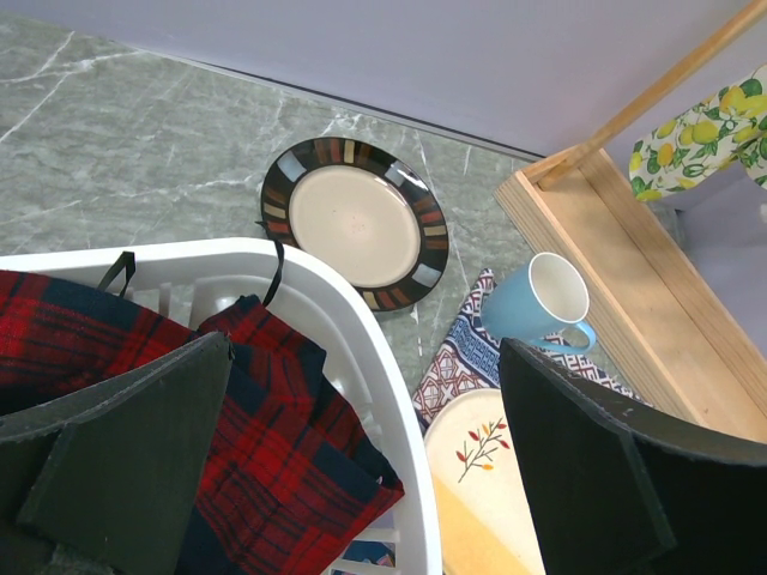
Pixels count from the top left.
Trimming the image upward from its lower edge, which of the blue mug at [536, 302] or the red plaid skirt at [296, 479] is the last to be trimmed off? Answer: The blue mug
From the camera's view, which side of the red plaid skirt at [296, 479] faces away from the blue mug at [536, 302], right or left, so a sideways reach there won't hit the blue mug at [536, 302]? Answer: Left
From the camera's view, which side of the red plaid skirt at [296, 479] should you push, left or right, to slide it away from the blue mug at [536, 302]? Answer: Right
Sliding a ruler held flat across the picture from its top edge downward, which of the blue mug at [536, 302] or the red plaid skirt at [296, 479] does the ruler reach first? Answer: The blue mug
